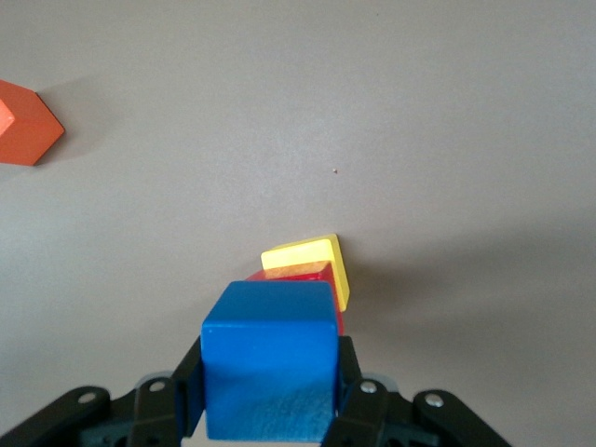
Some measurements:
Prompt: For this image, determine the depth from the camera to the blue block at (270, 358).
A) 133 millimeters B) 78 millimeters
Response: A) 133 millimeters

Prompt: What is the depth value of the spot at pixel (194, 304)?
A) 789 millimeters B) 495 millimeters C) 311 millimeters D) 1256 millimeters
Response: C) 311 millimeters

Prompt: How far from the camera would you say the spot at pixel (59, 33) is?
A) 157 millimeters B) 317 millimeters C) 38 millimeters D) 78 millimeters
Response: B) 317 millimeters

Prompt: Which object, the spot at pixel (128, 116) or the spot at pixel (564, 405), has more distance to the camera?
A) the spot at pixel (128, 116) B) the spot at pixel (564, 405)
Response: A) the spot at pixel (128, 116)

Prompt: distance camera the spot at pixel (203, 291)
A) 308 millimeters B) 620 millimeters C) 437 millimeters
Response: A) 308 millimeters

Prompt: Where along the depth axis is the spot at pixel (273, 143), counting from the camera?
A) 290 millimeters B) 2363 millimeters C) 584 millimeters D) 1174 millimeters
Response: A) 290 millimeters

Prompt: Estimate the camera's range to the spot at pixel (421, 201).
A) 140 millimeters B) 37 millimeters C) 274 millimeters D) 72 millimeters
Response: C) 274 millimeters

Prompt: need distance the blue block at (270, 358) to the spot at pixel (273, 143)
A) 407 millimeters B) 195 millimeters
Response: B) 195 millimeters

